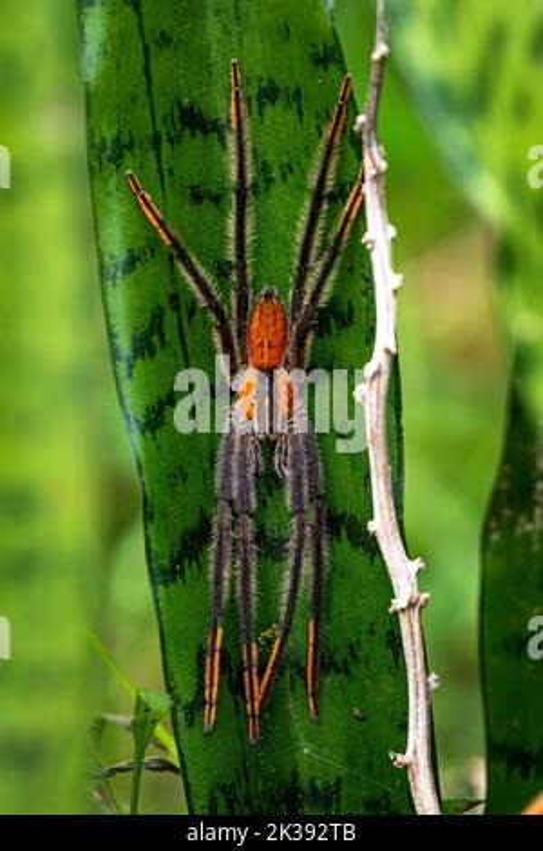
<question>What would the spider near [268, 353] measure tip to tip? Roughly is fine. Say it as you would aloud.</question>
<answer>eleven centimetres</answer>
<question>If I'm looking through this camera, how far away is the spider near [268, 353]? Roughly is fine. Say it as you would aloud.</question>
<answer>thirty centimetres</answer>
